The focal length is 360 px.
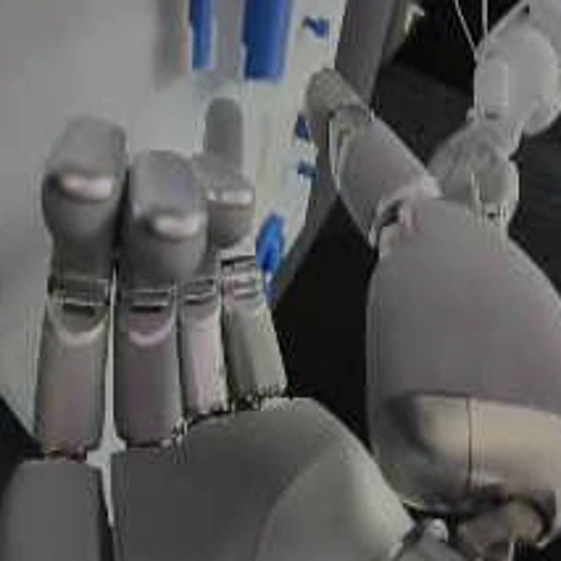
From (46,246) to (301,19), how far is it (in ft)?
0.70

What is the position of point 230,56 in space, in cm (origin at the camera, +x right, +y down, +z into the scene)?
(-2.9, -9.9, 17.9)

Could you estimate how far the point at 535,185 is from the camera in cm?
183.3

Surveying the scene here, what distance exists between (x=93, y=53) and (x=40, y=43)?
0.02 metres

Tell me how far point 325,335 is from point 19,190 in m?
0.92

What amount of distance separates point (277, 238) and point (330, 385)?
0.60m

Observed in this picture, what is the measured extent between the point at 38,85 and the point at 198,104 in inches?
3.69

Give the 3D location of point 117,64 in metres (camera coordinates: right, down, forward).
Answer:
(-0.063, -0.063, 0.114)

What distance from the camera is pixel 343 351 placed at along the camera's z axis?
96.5 cm

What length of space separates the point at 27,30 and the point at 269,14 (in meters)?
0.11

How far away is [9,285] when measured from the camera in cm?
10.7

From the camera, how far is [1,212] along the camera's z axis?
0.309 feet

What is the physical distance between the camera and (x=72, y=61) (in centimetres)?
9.6

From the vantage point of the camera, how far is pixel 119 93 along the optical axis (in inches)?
4.79

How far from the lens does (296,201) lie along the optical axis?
0.43 metres

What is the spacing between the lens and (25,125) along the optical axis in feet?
0.30

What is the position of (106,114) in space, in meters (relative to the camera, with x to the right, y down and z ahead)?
(-0.068, -0.049, 0.120)

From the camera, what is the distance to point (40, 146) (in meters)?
0.10
